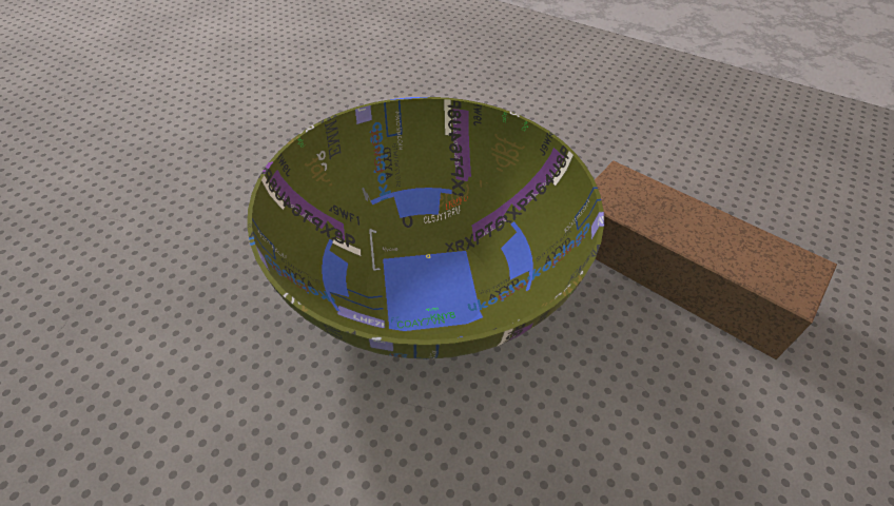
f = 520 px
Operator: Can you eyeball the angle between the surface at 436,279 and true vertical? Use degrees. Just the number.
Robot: 90
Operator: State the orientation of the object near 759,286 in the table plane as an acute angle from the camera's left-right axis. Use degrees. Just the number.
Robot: 40
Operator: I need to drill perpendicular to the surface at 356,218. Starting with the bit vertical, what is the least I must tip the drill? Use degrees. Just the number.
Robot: 47
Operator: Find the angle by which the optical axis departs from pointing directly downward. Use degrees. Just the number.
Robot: 41
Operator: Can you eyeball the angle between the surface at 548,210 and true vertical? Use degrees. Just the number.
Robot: 33
